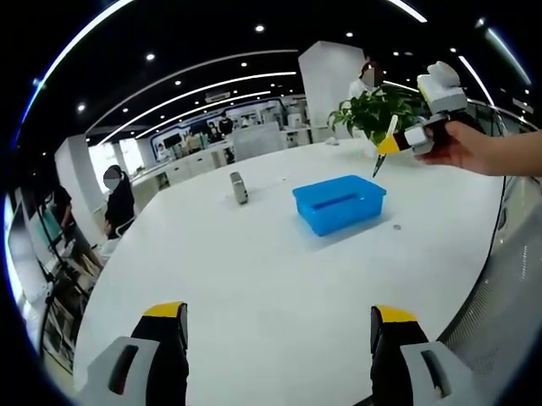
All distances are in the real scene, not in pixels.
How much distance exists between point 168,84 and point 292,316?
462.7 centimetres

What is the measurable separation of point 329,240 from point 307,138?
12.446 feet

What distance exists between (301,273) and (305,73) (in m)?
4.040

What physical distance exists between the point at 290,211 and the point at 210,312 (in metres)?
0.280

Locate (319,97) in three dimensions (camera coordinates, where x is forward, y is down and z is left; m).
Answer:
(2.831, -2.345, -0.762)

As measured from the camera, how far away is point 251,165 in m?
0.880

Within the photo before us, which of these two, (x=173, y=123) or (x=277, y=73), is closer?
(x=277, y=73)

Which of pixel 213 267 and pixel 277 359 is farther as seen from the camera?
pixel 213 267

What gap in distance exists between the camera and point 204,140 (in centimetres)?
453.1

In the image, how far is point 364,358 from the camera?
0.130m

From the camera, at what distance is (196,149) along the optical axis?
453.2 centimetres

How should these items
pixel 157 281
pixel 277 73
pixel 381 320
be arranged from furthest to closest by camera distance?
pixel 277 73, pixel 157 281, pixel 381 320

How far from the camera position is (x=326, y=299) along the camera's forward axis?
20.9 cm

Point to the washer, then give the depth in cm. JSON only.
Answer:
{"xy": [398, 227], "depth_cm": 29.1}

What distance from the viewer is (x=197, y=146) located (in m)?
4.516

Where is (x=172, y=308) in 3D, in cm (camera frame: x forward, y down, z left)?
(8.2, 5.3, 6.4)

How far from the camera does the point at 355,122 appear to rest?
0.612m

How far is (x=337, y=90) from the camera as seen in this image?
2.411 m
